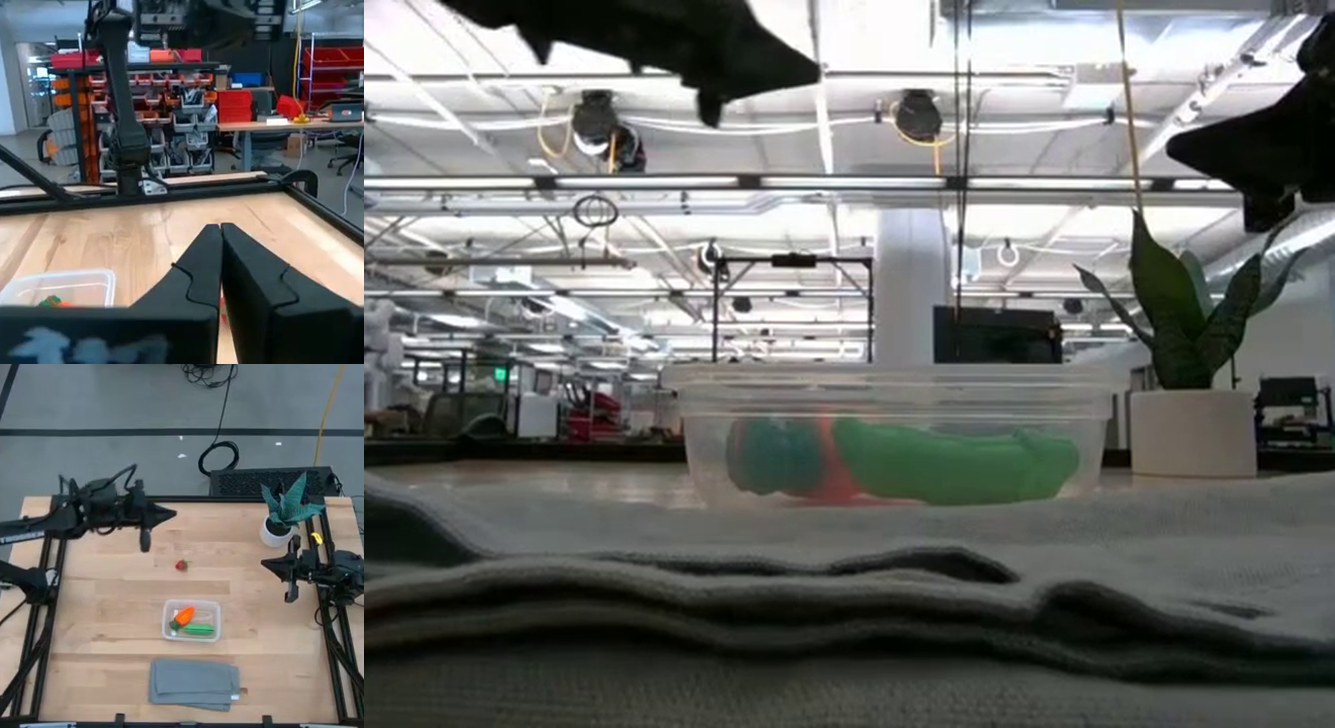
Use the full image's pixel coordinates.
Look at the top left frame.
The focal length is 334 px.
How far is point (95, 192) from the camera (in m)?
0.780
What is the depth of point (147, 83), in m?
2.456
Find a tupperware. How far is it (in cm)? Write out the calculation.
Position in the image: (56, 288)
Endpoints: (4, 287), (115, 287)
Size in pixels = 115 - 4 = 111 px
Real size ≈ 12.6 cm
Depth = focal length · real size / size in pixels = 334 · 12.6 / 111 = 37.9 cm
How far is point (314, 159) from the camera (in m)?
4.653
